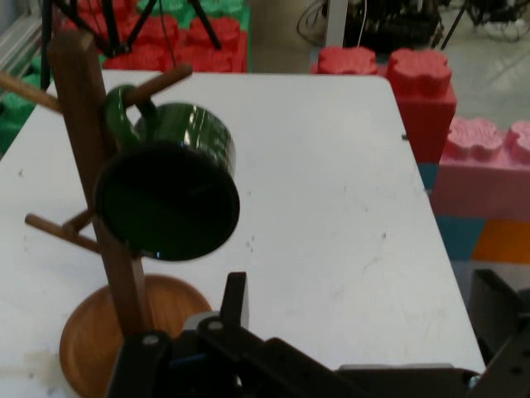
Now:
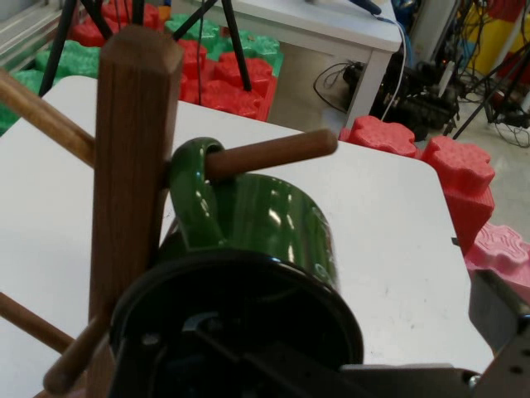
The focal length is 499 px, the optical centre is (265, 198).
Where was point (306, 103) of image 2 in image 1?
[292, 47]
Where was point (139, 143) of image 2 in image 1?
[81, 94]
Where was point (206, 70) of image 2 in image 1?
[180, 40]
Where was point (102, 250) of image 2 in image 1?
[82, 164]
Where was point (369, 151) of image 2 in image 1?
[328, 78]
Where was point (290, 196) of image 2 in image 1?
[186, 110]
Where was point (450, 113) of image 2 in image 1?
[432, 24]
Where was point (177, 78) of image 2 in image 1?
[91, 53]
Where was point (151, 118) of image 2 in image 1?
[82, 78]
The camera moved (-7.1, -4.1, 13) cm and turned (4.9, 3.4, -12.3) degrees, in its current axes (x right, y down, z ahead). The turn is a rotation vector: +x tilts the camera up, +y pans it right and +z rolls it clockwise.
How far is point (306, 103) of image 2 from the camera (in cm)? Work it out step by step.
Same point in image 1: (292, 47)
Lens distortion: small
With the camera's turn undone = (292, 47) rotated by (-4.9, -3.4, 12.3) degrees = (289, 98)
Parallax in x = 289 - 306 = -17 px
Pixels from centre = 289 - 265 = 24 px
Depth = (focal length · move right - pixels from centre · move ahead) / parallax = (499 · (-7.1) - 24 · 13) / (-17) = (-3542.9 - 312) / (-17) = -3854.9 / (-17) = 226.8 cm
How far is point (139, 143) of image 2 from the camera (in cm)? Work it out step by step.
Same point in image 1: (81, 94)
Lens distortion: small
With the camera's turn undone = (81, 94) rotated by (-4.9, -3.4, 12.3) degrees = (73, 96)
Parallax in x = 73 - 139 = -66 px
Pixels from centre = 73 - 265 = -192 px
Depth = (focal length · move right - pixels from centre · move ahead) / parallax = (499 · (-7.1) - (-192) · 13) / (-66) = (-3542.9 - (-2496)) / (-66) = -1046.9 / (-66) = 15.9 cm
